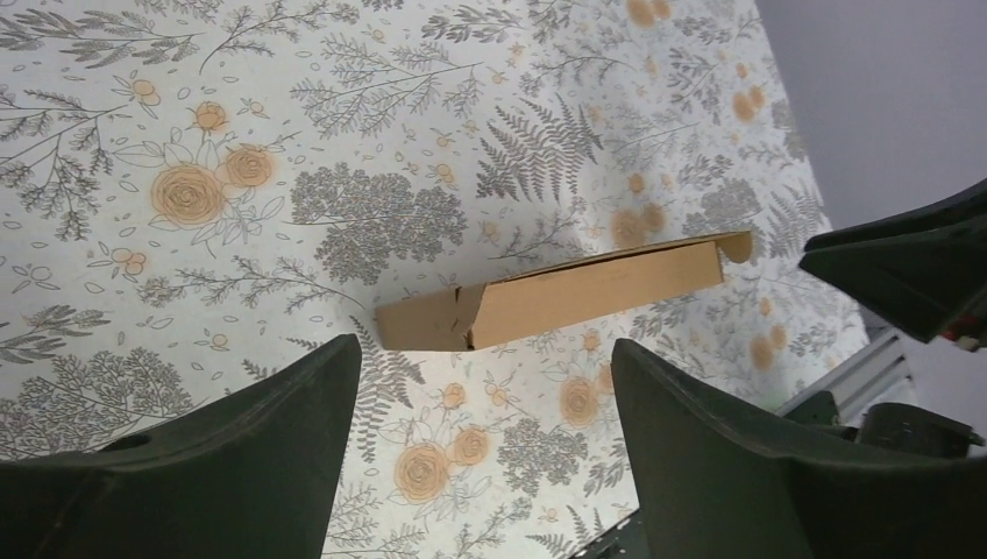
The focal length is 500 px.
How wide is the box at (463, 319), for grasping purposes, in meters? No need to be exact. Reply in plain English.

A grasp on the box at (463, 319) requires a jaw opening of about 0.03 meters.

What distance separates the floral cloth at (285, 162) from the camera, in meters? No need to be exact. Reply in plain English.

The floral cloth at (285, 162) is at a depth of 0.34 meters.

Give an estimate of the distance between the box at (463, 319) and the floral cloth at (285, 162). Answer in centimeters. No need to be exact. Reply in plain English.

The Euclidean distance from the box at (463, 319) to the floral cloth at (285, 162) measures 20 centimeters.

